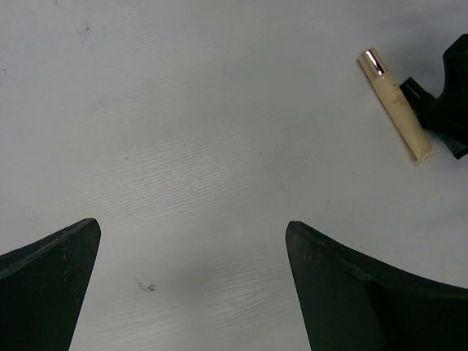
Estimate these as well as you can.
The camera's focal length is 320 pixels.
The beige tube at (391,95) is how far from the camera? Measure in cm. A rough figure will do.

31 cm

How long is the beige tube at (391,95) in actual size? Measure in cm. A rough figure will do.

12 cm

